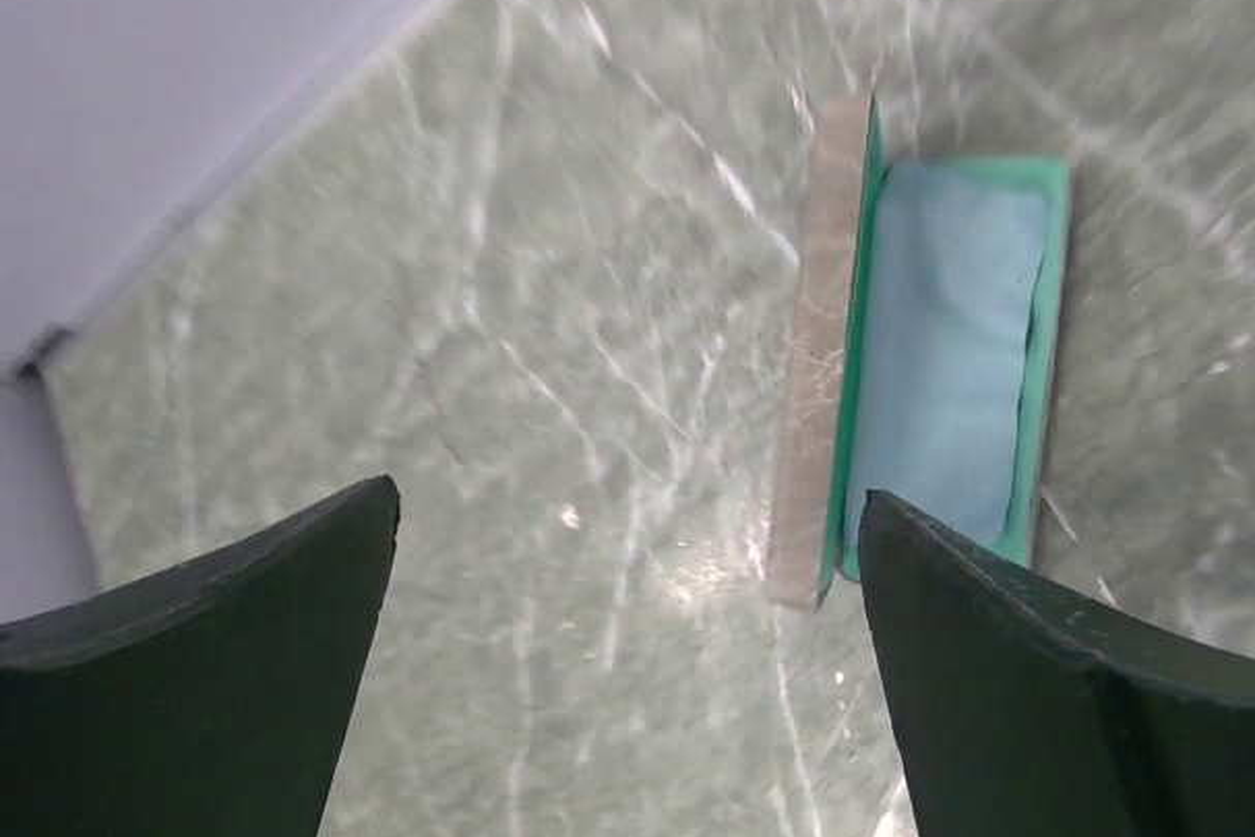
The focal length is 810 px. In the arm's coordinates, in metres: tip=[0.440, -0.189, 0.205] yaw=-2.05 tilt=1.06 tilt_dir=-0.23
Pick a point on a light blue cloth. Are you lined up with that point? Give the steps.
Light blue cloth: pixel (958, 238)
Spot straight below the gripper: (780, 504)
Offset right in the picture ≈ 0.049 m
Offset up in the picture ≈ 0.101 m
Picture right, in the arm's axes = (cos(yaw), sin(yaw)) = (cos(-2.05), sin(-2.05)) = (-0.461, -0.887)
Picture up, in the arm's axes = (-sin(yaw), cos(yaw)) = (0.887, -0.461)
Move = offset right * picture right + offset up * picture up = 0.049 * (-0.461, -0.887) + 0.101 * (0.887, -0.461) = (0.067, -0.090) m
Goal = tip + move = (0.440, -0.189) + (0.067, -0.090) = (0.507, -0.279) m
Distance to move = sqrt(0.067^2 + (-0.090)^2) = 0.112 m
Lined up (within 0.02 m)? 0.112 >= 0.02, so no
